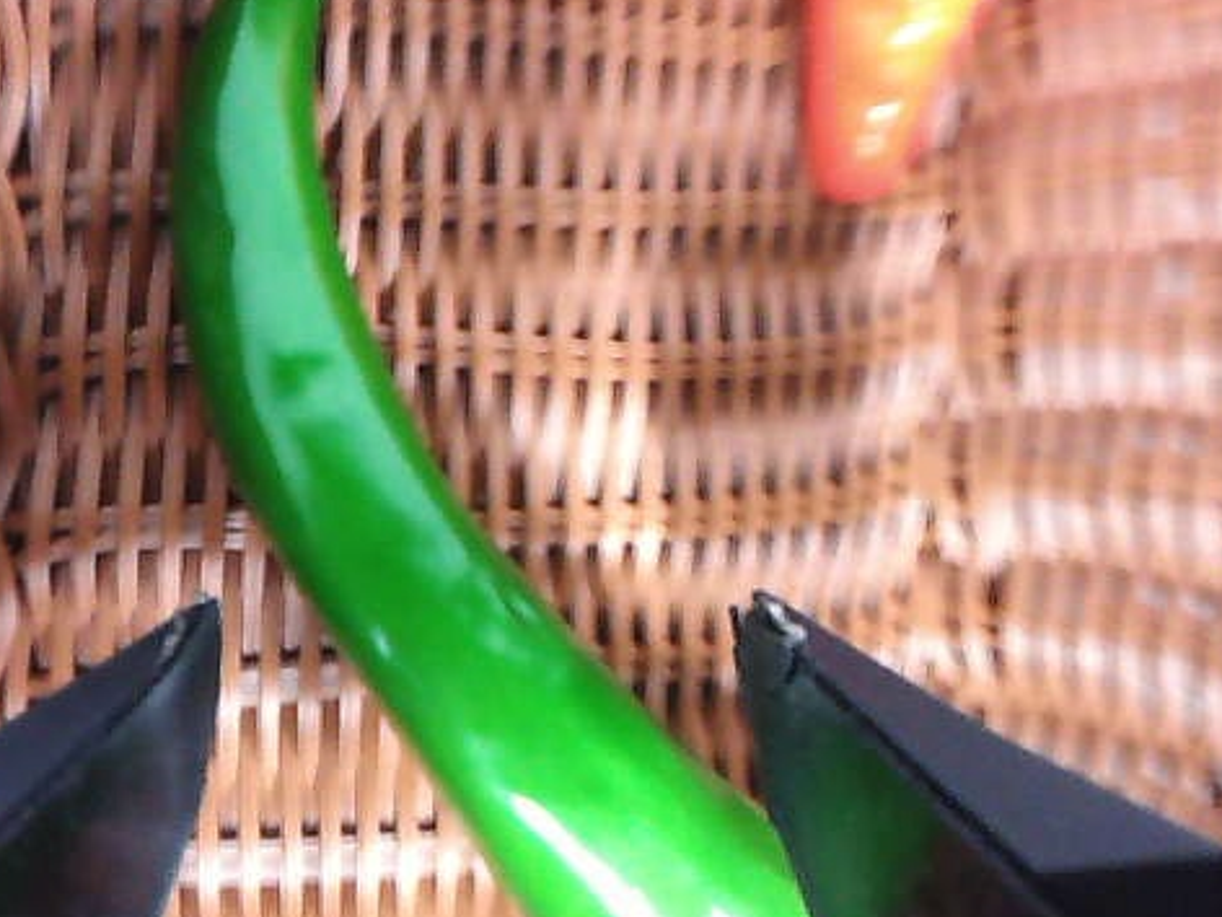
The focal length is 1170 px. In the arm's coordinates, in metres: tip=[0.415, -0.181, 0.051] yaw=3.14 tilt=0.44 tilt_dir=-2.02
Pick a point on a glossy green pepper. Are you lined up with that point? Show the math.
Glossy green pepper: at (415, 581)
Where the gripper would land: (481, 635)
Offset right in the picture ≈ -0.007 m
Offset up in the picture ≈ 0.006 m
Picture right, in the arm's axes = (cos(yaw), sin(yaw)) = (cos(3.14), sin(3.14)) = (-1.000, 0.002)
Picture up, in the arm's axes = (-sin(yaw), cos(yaw)) = (-0.002, -1.000)
Move = offset right × picture right + offset up × picture up = -0.007 × (-1.000, 0.002) + 0.006 × (-0.002, -1.000) = (0.007, -0.006) m
Goal = tip + move = (0.415, -0.181) + (0.007, -0.006) = (0.422, -0.187) m
Distance to move = √(0.007² + (-0.006)²) = 0.009 m
Lined up (within 0.02 m)? 0.009 < 0.02, so yes
